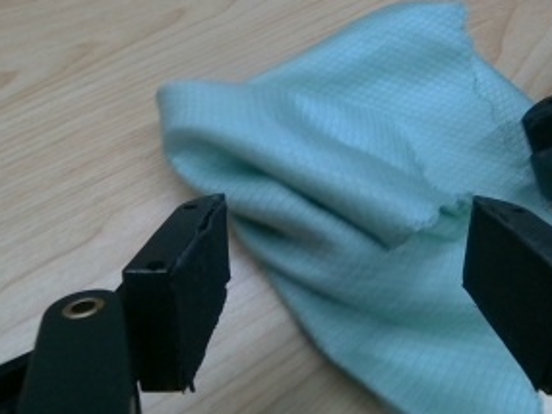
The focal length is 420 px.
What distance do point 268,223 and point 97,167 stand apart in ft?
0.256

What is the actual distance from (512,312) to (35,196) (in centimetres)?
15.9

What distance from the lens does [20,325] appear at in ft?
0.448

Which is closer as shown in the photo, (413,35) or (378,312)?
(378,312)

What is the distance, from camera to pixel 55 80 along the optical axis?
19.2cm

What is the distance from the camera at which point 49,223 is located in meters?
0.155

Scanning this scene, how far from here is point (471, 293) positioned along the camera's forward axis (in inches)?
3.58

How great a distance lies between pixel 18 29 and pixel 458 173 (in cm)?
21.4

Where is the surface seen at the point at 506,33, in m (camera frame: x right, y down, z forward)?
(0.124, -0.094, 0.216)

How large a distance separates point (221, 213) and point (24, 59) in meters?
0.162

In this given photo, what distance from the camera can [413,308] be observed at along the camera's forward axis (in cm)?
12.5

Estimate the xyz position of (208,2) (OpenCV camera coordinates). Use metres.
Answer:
(-0.035, -0.108, 0.223)

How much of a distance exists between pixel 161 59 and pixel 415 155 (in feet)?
0.410

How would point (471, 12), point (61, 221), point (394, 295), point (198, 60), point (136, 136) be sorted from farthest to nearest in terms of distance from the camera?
point (471, 12)
point (198, 60)
point (136, 136)
point (61, 221)
point (394, 295)

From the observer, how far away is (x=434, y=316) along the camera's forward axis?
0.418 ft

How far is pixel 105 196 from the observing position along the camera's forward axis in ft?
0.529

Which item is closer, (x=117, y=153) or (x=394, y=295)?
(x=394, y=295)

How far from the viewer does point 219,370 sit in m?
0.130

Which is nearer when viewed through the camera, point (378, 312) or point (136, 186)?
point (378, 312)

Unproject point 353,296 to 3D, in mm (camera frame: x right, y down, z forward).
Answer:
(23, 27, 126)

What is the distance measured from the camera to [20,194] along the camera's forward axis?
0.530ft

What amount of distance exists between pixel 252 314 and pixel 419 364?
0.182ft

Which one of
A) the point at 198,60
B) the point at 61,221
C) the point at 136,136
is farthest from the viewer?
the point at 198,60
